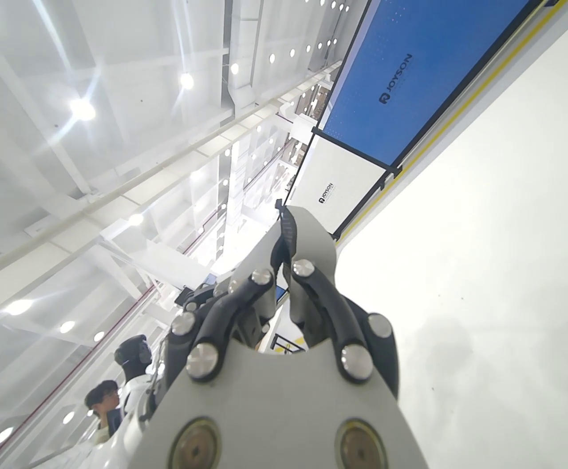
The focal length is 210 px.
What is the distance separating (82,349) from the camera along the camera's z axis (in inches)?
298.83

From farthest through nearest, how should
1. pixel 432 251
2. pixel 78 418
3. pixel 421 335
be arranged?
pixel 78 418
pixel 432 251
pixel 421 335

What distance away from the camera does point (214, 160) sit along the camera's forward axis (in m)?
8.963

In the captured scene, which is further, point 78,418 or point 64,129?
point 78,418

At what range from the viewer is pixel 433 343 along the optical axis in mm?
209

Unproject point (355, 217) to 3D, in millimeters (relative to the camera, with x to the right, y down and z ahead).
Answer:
(1003, -99, 2951)

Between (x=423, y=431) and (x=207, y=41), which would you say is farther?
(x=207, y=41)

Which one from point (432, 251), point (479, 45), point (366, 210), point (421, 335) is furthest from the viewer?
point (366, 210)

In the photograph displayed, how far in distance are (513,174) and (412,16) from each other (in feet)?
7.666

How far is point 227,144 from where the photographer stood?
854.1 centimetres

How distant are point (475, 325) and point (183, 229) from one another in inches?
401.42

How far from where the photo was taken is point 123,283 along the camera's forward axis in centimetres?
771.5

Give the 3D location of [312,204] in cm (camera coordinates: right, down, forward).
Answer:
(39.2, -30.7, 307.5)

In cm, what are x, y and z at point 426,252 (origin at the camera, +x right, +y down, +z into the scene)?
(20.1, 4.1, 29.0)

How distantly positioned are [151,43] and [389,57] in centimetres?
830.8

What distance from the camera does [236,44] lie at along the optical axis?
27.612 feet

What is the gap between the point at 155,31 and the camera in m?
6.335

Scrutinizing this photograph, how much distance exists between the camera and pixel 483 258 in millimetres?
207

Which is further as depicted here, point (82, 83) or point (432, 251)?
point (82, 83)

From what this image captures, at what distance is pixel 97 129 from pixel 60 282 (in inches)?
191.09

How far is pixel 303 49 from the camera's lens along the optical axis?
10.569 m

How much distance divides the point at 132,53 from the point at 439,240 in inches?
368.92

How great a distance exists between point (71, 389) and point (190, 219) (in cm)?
753.0
